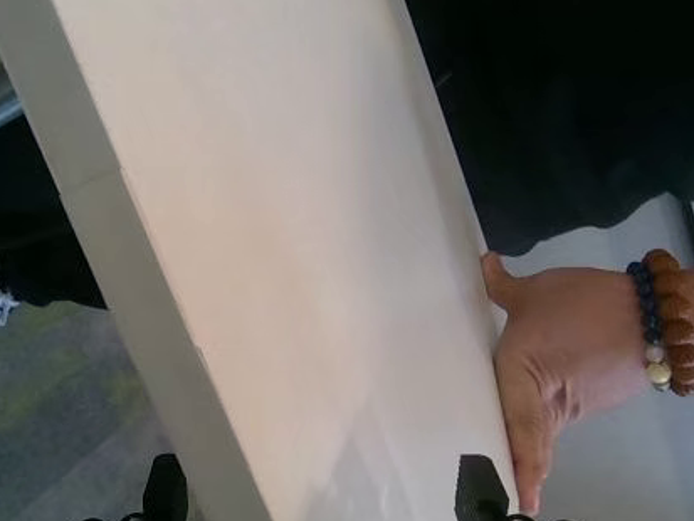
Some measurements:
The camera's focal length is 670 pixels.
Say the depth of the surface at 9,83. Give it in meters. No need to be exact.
0.33 meters
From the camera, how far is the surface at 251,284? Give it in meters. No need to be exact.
0.15 meters
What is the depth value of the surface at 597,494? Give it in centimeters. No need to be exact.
142 centimeters
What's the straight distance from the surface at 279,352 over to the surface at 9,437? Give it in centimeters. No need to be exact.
98 centimeters
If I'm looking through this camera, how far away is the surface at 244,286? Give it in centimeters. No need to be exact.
15 centimeters
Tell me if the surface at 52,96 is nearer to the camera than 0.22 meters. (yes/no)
Yes
